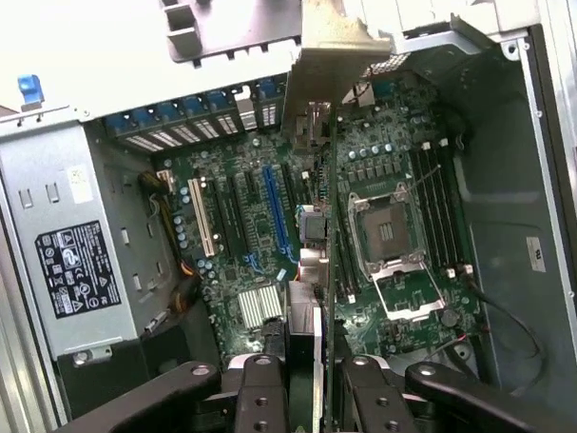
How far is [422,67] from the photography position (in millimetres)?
354

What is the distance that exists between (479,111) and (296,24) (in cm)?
22.3

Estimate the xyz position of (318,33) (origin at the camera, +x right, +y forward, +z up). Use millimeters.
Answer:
(8, 96, 47)

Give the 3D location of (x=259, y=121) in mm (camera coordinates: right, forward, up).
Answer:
(-29, 382, 97)

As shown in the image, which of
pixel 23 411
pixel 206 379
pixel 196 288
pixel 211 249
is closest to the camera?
pixel 206 379

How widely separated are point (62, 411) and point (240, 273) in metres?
0.205

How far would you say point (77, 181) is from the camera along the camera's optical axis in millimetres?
269

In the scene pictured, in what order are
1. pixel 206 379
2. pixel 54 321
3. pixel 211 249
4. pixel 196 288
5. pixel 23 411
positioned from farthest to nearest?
pixel 23 411 → pixel 211 249 → pixel 196 288 → pixel 54 321 → pixel 206 379

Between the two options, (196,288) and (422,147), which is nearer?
(196,288)

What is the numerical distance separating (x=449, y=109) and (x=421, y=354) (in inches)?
10.95

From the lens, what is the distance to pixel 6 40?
1.394 ft

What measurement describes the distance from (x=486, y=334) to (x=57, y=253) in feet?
1.469

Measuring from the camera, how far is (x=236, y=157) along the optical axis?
417 mm

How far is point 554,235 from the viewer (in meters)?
0.283

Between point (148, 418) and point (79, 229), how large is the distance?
0.226 m

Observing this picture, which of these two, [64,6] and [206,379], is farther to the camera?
[64,6]

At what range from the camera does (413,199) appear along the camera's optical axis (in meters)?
0.425

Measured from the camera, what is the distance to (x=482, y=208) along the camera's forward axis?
392 millimetres

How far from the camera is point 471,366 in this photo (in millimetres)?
455

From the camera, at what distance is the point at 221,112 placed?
31.5 cm

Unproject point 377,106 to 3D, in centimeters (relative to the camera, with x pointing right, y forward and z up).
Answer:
(10.0, 42.1, 12.3)

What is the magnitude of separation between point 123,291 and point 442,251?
1.101 feet
